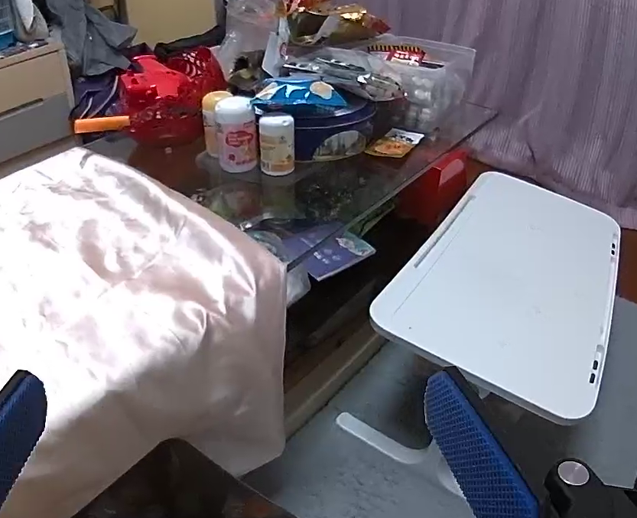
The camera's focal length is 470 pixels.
**Estimate the camera's range to the spot at 66,118. I need it in inches. Round it. Format: JSON**
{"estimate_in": 64}

**how far away is the spot at 468,127 from the camera in this shot
I need it in inches. Round it. Format: JSON**
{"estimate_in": 36}

**At what distance from the camera does the spot at 156,213 appear, in inches? Round it. Format: JSON**
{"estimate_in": 22}

